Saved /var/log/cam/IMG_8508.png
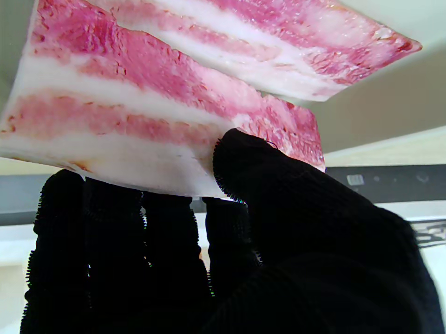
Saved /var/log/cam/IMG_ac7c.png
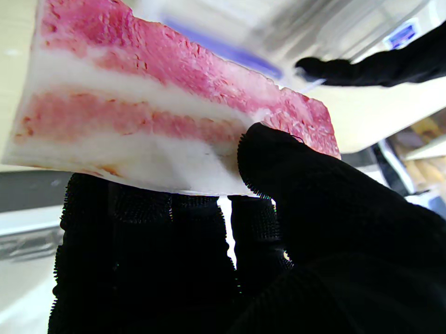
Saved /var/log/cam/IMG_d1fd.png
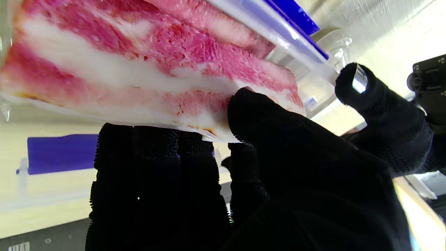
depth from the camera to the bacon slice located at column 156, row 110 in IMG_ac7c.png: 9.5 centimeters
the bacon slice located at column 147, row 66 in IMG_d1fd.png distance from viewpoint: 8.6 centimeters
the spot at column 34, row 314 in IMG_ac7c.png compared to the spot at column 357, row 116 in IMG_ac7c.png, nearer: The spot at column 34, row 314 in IMG_ac7c.png
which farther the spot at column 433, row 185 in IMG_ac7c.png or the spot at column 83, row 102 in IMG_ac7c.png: The spot at column 433, row 185 in IMG_ac7c.png
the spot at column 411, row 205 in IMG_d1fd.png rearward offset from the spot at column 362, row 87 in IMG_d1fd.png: 142.2 centimeters
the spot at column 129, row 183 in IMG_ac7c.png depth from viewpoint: 9.1 centimeters
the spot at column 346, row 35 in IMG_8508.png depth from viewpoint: 11.6 centimeters
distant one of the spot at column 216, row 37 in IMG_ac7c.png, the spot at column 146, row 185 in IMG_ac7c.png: The spot at column 216, row 37 in IMG_ac7c.png
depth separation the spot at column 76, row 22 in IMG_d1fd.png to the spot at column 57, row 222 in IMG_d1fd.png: 25.1 centimeters
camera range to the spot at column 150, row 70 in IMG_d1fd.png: 8.6 centimeters
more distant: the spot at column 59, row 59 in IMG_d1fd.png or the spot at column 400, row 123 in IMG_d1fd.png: The spot at column 400, row 123 in IMG_d1fd.png
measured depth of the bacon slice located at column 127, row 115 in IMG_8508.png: 8.5 centimeters
